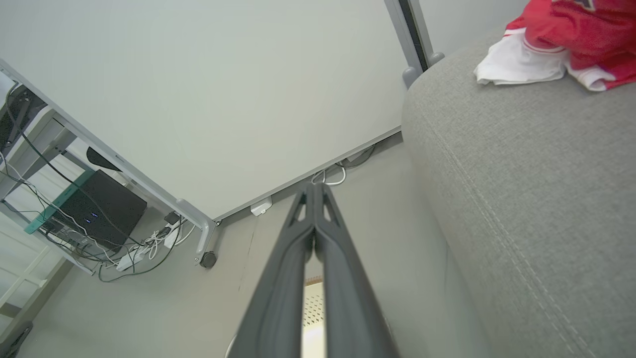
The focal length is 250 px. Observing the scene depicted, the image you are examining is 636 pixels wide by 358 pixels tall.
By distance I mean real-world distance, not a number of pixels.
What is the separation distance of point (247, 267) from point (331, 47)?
739mm

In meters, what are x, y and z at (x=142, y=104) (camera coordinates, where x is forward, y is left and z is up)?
(0.719, 0.519, 0.221)

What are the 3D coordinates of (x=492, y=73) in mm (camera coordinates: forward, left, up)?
(258, -197, 115)

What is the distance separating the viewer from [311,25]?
0.599m

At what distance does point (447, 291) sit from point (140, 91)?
93.5 centimetres

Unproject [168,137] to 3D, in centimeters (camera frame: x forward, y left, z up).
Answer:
(79.5, 48.2, 13.2)

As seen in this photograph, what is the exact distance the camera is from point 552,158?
18.2 centimetres

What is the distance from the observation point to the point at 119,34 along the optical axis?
597mm

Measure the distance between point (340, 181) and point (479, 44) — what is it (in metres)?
0.595

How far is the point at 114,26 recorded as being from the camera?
58.5cm

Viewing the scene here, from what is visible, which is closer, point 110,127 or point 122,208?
point 110,127

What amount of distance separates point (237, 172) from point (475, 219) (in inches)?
31.47

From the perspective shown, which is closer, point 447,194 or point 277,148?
point 447,194

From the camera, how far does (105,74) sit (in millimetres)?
661

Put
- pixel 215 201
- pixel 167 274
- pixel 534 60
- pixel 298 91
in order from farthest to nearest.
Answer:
pixel 167 274
pixel 215 201
pixel 298 91
pixel 534 60

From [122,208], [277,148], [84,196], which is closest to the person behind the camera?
[277,148]

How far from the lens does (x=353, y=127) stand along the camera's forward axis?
2.570ft

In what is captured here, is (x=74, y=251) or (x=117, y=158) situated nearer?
(x=117, y=158)

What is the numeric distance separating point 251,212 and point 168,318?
498mm

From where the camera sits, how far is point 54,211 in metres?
1.348

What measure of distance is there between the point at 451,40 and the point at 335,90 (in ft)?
1.084

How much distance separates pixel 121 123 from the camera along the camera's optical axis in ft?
2.486

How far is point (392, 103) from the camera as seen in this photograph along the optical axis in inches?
28.89
